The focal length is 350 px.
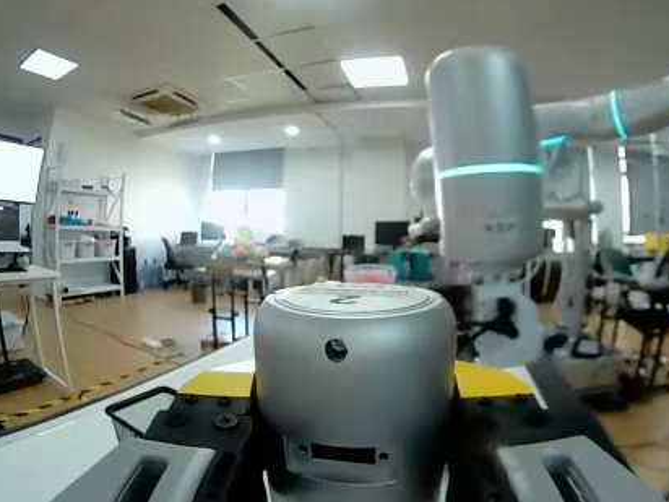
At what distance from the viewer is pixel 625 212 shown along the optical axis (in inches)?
154.88

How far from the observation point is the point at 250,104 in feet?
13.276

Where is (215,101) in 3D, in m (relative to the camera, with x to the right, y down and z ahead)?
(-1.545, -1.842, 3.872)

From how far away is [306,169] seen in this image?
5.302 metres

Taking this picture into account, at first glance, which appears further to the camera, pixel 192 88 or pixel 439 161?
pixel 192 88

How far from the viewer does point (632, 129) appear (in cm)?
43.9

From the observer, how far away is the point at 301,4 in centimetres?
198.9

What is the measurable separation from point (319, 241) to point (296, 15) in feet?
11.695

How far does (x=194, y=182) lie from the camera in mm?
5643

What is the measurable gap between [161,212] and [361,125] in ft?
11.904

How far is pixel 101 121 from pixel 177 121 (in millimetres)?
1266

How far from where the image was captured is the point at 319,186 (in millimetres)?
5280

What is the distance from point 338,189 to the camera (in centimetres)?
522.9

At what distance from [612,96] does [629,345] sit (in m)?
2.716

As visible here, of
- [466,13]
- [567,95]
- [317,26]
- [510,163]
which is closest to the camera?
[510,163]

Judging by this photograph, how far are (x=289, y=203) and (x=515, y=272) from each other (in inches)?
206.26

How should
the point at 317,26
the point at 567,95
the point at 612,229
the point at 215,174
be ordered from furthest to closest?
the point at 215,174 → the point at 612,229 → the point at 567,95 → the point at 317,26

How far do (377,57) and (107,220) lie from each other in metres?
4.351

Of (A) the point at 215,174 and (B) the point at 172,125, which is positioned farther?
(A) the point at 215,174

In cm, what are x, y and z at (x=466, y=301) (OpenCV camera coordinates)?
(10.8, 4.3, 26.7)

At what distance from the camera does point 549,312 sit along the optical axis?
3.517 metres

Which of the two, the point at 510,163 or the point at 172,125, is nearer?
the point at 510,163

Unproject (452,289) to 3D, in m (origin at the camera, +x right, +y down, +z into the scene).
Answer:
(0.103, 0.036, 0.290)
